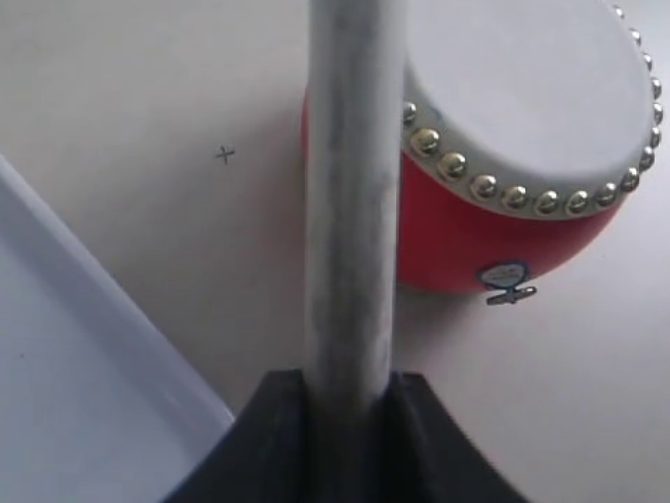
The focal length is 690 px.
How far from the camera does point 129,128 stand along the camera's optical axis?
1.019 feet

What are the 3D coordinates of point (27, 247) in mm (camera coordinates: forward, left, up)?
(276, 121, 1)

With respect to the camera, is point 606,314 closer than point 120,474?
No

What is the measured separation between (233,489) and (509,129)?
7.18 inches

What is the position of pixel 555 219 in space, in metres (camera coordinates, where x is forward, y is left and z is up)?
(0.241, -0.077, 0.011)

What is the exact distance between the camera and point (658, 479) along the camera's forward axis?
318 millimetres

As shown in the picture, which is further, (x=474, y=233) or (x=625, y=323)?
(x=625, y=323)

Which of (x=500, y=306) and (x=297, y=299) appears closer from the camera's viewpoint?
(x=297, y=299)

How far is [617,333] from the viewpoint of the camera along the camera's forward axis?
34.2 cm

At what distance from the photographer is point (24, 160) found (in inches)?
11.48

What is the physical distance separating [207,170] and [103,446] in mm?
124

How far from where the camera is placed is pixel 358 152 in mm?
97

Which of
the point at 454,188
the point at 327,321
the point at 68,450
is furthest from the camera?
the point at 68,450

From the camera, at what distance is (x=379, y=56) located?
9.4 cm

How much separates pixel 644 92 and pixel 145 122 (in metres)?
0.209

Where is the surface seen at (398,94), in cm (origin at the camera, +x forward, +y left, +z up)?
(9.9, -0.9, 2.2)

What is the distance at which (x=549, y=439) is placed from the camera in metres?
0.310

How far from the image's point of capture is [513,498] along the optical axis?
0.263ft

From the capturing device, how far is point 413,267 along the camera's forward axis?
0.907 feet

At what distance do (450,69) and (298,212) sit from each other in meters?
0.109

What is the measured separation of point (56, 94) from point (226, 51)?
83 millimetres

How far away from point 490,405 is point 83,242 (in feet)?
0.616

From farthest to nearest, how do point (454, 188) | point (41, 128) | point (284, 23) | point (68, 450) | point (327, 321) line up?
point (284, 23) > point (41, 128) > point (68, 450) > point (454, 188) > point (327, 321)
